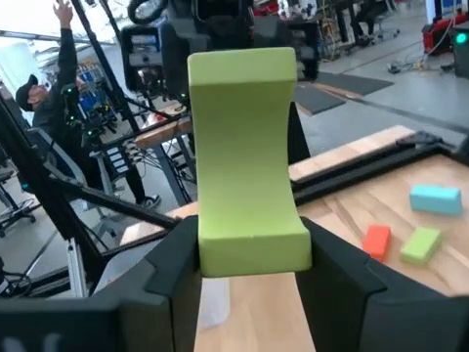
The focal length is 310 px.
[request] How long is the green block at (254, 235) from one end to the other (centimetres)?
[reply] 6.3 cm
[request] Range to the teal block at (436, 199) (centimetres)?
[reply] 45.6 cm
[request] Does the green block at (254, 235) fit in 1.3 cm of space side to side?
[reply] no
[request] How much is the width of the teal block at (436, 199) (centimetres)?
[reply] 4.0 cm
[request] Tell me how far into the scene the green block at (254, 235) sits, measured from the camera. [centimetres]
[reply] 8.4 cm
